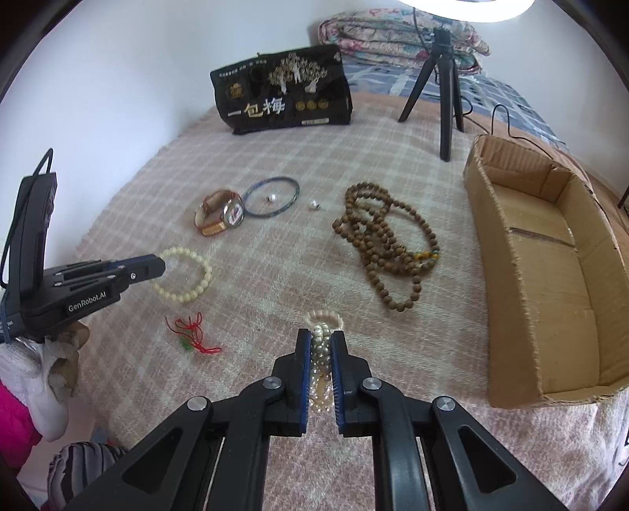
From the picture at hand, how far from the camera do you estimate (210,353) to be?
17.3 centimetres

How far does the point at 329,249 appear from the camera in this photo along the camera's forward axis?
0.21 metres

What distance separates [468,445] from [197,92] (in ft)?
2.52

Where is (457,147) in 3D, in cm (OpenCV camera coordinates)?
(21.3, -18.8, 28.2)

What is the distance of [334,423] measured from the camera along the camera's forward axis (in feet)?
0.45

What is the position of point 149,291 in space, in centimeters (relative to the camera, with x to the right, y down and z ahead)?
(-18.4, 2.0, 22.2)

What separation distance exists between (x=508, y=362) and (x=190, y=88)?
2.534 feet

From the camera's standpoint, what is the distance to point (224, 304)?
198 mm

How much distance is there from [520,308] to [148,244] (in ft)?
1.24

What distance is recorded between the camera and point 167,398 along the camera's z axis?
15.8 centimetres

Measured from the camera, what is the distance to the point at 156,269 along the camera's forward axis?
0.616 ft

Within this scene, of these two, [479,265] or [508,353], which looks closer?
[508,353]

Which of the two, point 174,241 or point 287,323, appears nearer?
point 287,323

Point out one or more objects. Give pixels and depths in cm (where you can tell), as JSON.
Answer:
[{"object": "pink-and-cream checked blanket", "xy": [274, 275], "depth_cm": 20.5}, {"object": "white pearl necklace", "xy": [322, 346]}, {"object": "plain white wall", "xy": [117, 79]}, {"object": "blue checked sheet", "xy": [491, 98]}, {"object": "open cardboard box", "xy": [550, 275]}]

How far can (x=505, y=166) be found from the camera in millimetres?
199

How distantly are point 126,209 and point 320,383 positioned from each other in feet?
1.45

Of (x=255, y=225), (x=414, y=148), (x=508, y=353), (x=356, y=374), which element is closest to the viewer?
(x=356, y=374)

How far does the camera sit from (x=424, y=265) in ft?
0.60
